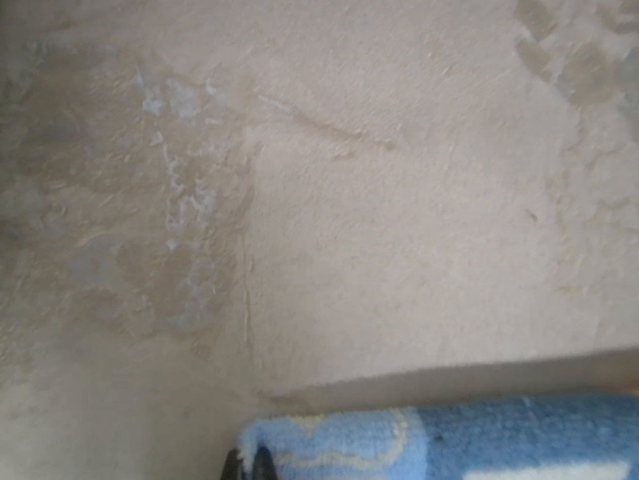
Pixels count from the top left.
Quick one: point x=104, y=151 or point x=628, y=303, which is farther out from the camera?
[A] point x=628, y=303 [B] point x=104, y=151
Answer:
A
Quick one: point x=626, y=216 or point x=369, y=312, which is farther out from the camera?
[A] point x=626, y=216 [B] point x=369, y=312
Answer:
A
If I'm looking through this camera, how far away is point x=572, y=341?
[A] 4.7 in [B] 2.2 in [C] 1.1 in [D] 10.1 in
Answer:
A
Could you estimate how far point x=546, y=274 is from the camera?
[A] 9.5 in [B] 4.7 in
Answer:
B
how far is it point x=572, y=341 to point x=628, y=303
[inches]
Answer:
0.8 in.
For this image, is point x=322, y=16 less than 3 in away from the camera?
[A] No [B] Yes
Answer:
A
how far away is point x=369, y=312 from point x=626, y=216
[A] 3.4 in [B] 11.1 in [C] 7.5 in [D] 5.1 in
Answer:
A
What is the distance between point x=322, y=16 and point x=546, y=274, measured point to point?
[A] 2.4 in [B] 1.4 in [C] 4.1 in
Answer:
C
